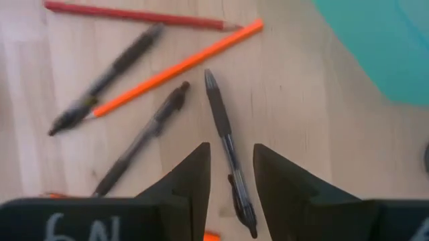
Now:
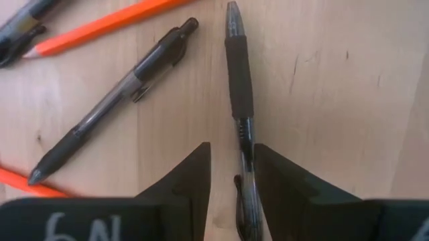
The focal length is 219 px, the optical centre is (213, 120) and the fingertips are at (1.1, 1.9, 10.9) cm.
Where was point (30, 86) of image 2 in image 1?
[88, 138]
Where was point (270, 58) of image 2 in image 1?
[236, 95]
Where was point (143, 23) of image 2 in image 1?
[156, 89]
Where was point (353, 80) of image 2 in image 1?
[288, 101]
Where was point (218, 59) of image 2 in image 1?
[204, 103]
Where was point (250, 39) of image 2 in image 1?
[220, 87]
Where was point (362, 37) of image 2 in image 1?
[287, 75]
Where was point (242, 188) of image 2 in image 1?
[234, 183]
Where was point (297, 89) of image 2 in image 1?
[256, 111]
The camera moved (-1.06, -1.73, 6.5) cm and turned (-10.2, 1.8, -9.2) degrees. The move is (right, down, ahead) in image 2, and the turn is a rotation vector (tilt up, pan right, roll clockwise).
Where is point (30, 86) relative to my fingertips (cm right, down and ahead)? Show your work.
Match in image 1: (88, 138)
Lens distortion: small
Corrected for the turn = (88, 138) rotated by (10.2, -1.8, 9.2) degrees = (79, 78)
Shift in x = 79 - 30 = 49 px
Pixels from centre = 79 - 213 = -134 px
Depth = (focal length * move right - pixels from centre * move ahead) / shift = (219 * (-1.06) - (-134) * 6.5) / 49 = (-232.14 - (-871)) / 49 = 638.86 / 49 = 13.0 cm
Right of the camera: about -11.0 cm
Down from the camera: about -2.1 cm
From the fingertips = (right, down, depth) - fingertips = (-11.0, -2.1, 13.0) - (1.1, 1.9, 10.9) = (-12.1, -4.0, 2.1) cm
Between the fingers? no
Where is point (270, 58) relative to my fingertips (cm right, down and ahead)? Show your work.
Match in image 1: (236, 95)
Lens distortion: small
Corrected for the turn = (236, 95) rotated by (10.2, -1.8, 9.2) degrees = (237, 58)
Shift in x = 237 - 270 = -33 px
Pixels from centre = 237 - 213 = 24 px
Depth = (focal length * move right - pixels from centre * move ahead) / shift = (219 * (-1.06) - 24 * 6.5) / (-33) = (-232.14 - 156) / (-33) = -388.14 / (-33) = 11.8 cm
Right of the camera = (x - centre x) * depth / focal length = (270 - 213) * 11.8 / 219 = 3.1 cm
Down from the camera = (y - centre y) * depth / focal length = (58 - 120) * 11.8 / 219 = -3.3 cm
From the fingertips = (right, down, depth) - fingertips = (3.1, -3.3, 11.8) - (1.1, 1.9, 10.9) = (2.0, -5.2, 0.9) cm
Between the fingers? no
